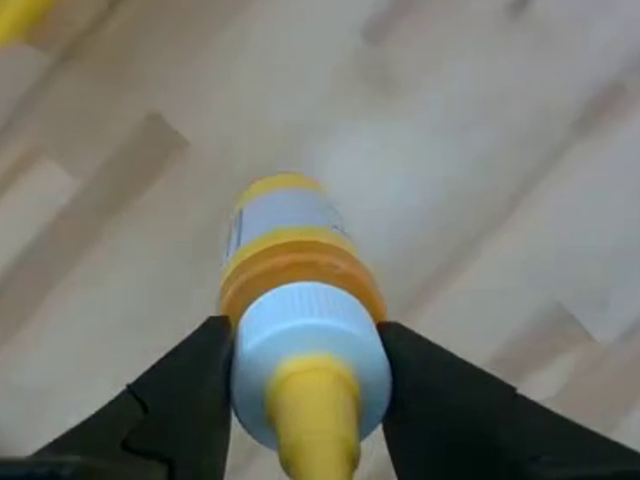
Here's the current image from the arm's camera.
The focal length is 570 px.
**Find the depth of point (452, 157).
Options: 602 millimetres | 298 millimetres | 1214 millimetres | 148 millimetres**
298 millimetres

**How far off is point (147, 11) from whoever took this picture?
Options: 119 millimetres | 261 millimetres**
261 millimetres

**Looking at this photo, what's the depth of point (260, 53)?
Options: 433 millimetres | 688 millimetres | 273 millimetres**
273 millimetres

